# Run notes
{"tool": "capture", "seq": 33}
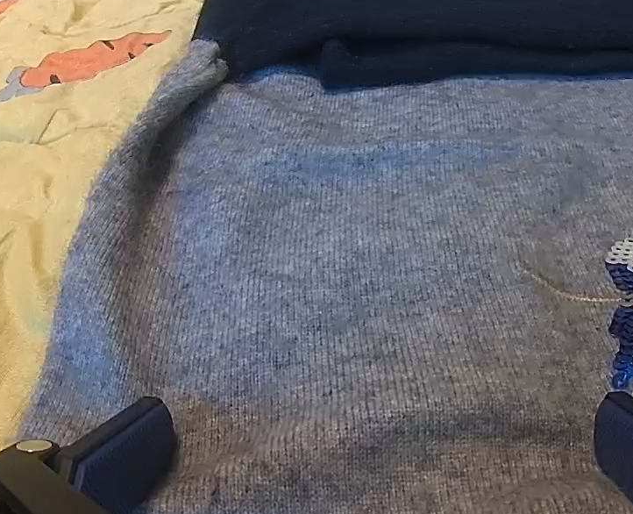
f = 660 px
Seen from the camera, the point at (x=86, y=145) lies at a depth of 0.252 m.
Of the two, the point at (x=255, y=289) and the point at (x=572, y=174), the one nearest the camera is the point at (x=255, y=289).
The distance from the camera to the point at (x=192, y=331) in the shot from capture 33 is 0.173 m.
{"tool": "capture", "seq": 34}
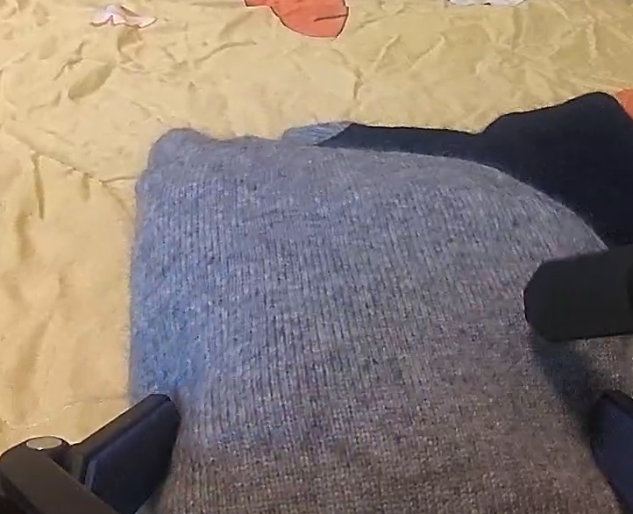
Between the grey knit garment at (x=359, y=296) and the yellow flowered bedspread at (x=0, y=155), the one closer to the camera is the grey knit garment.
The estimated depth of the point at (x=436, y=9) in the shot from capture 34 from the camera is 0.537 m.
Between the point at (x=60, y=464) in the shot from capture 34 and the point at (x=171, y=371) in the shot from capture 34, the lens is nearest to the point at (x=60, y=464) in the shot from capture 34.
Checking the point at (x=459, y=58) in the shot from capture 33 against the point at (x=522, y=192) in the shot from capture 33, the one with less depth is the point at (x=522, y=192) in the shot from capture 33.
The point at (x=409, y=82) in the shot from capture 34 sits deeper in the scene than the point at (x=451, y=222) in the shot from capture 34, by 0.233 m.
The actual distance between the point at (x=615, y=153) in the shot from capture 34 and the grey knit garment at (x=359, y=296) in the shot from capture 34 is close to 0.130 m.
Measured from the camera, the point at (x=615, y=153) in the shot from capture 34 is 0.220 m away.
